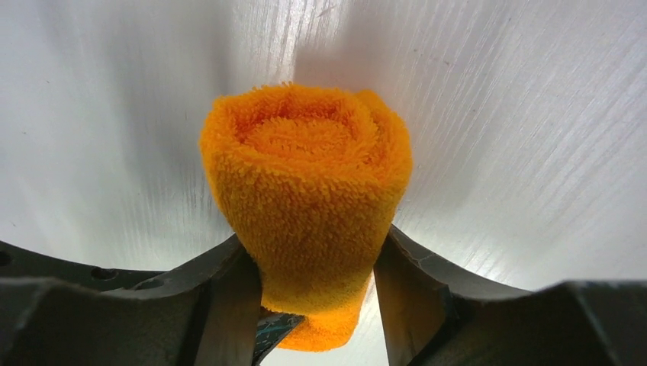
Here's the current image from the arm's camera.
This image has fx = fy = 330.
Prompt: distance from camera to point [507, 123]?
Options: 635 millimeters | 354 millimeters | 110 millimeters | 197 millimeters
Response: 110 millimeters

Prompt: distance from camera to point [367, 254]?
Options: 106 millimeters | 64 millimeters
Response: 106 millimeters

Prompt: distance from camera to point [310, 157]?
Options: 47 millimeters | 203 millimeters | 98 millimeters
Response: 98 millimeters

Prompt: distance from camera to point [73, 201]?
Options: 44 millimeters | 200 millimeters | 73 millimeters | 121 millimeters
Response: 200 millimeters

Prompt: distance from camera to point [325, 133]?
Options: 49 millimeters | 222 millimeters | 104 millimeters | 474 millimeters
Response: 104 millimeters

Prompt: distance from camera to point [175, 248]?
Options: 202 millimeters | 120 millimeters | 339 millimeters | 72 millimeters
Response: 202 millimeters

